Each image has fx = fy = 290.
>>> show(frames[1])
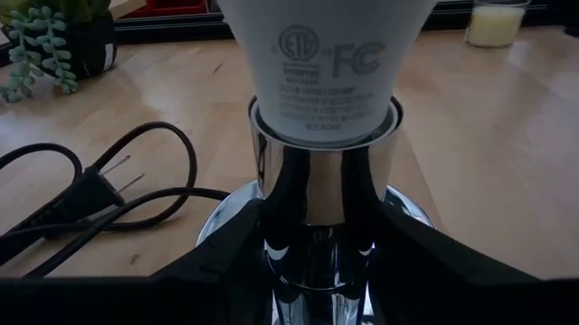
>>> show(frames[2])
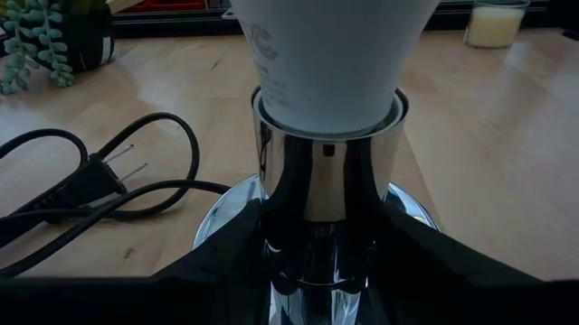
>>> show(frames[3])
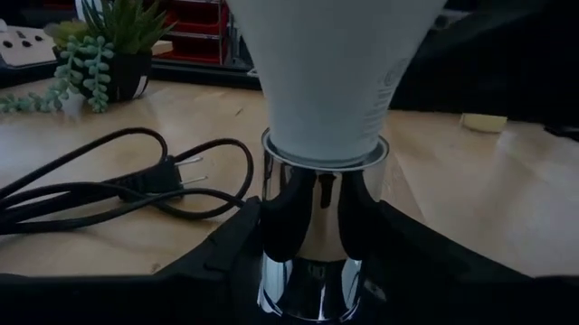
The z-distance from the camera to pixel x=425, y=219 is 0.181m.
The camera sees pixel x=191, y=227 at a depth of 0.160m.
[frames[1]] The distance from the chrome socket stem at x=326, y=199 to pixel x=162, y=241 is 0.108m.
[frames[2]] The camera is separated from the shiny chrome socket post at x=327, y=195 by 0.078m.
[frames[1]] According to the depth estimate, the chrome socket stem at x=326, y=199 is 0.078m from the camera.
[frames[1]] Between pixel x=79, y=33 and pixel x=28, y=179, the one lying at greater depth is pixel x=79, y=33.
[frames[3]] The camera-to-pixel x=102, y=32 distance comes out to 0.293m.
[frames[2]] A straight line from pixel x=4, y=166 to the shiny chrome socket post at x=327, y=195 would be 0.225m long.
